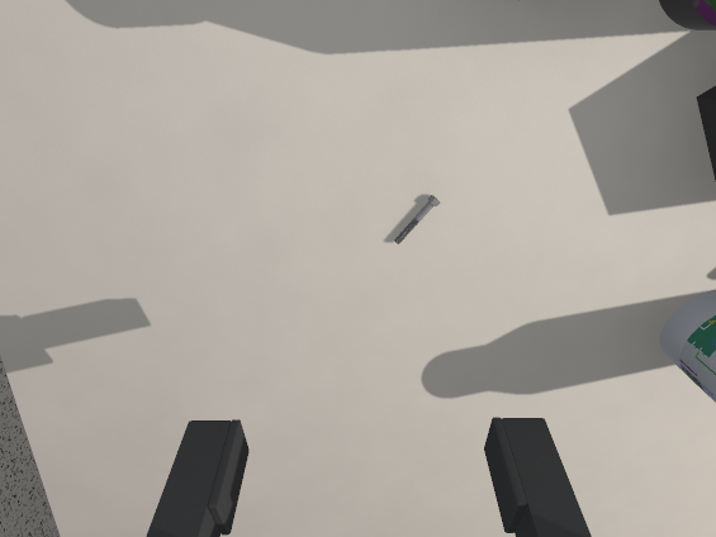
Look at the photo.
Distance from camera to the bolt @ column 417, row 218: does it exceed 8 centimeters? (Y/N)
Y
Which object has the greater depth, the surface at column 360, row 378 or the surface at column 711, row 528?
the surface at column 711, row 528
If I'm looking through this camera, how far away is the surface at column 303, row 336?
20.9 centimeters
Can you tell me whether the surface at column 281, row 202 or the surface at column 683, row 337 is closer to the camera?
the surface at column 281, row 202
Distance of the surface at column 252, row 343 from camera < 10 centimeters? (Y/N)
N
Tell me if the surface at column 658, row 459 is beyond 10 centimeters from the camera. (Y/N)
Y
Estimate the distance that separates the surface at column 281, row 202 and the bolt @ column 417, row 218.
5.6 centimeters
